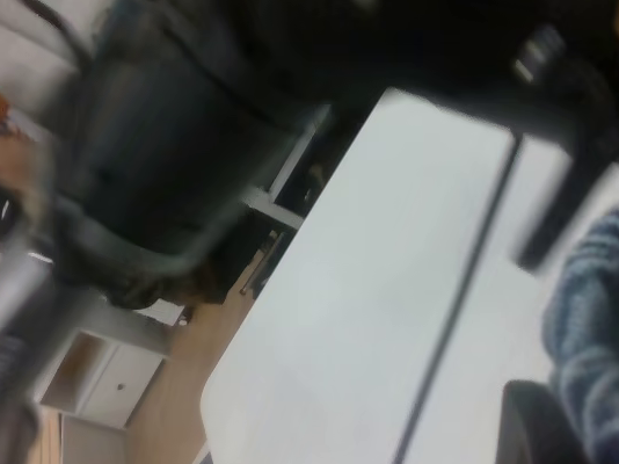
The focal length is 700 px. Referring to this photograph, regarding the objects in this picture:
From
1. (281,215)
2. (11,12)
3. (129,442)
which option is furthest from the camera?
(129,442)

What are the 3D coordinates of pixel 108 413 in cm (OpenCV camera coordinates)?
(-117.3, 106.0, 411.9)

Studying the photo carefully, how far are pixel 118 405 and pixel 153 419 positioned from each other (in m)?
0.432

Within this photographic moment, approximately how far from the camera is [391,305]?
0.616 m

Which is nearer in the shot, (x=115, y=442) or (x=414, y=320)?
(x=414, y=320)

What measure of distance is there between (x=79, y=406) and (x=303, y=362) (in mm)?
3690

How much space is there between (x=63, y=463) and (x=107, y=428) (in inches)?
15.45

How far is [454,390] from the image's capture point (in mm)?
512

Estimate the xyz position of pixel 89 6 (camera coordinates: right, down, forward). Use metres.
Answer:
(-0.892, -0.917, 2.895)

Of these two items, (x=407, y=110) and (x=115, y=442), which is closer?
(x=407, y=110)

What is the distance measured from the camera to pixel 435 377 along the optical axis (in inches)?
21.01

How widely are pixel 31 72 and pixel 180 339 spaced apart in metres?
1.582

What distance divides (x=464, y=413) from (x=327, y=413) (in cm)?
16.8

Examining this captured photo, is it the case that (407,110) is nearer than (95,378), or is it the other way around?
(407,110)

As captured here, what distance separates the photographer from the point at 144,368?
13.084 ft

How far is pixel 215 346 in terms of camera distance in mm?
3434

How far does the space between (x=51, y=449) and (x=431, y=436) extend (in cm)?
385.3

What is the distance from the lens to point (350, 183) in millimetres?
764

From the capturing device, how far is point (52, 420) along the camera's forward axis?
13.278 feet

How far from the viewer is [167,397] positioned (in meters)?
3.721

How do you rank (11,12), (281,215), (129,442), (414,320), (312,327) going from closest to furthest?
(414,320)
(312,327)
(281,215)
(11,12)
(129,442)

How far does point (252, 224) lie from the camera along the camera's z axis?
2221 millimetres

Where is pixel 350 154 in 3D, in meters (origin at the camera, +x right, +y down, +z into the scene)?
(0.046, -0.086, 0.790)
